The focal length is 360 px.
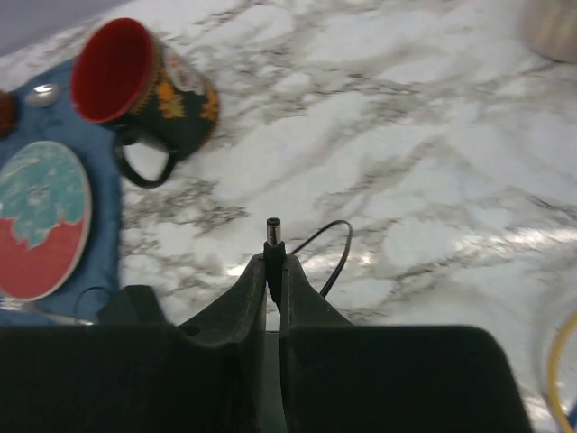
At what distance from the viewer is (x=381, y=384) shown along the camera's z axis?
0.030 m

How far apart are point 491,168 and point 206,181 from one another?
287 mm

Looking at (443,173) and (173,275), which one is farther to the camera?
(173,275)

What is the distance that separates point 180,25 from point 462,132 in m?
0.370

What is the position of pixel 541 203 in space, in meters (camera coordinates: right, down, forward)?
(0.200, -0.012, 0.280)

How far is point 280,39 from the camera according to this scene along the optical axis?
0.393m

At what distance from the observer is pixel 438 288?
0.299 metres

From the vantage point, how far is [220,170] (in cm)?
39.9

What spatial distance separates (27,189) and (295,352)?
60.4cm

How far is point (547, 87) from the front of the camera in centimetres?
28.9

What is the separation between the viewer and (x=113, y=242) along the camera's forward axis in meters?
0.428

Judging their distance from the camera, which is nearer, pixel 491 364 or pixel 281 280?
pixel 491 364

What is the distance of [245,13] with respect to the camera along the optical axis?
417 millimetres

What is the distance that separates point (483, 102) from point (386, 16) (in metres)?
0.132

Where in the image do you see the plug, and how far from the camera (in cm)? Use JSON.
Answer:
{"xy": [272, 230], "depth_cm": 12.3}

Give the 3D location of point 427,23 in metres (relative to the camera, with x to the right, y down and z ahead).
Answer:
(0.130, -0.185, 0.334)

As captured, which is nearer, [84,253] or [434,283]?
[434,283]

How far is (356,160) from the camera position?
341mm
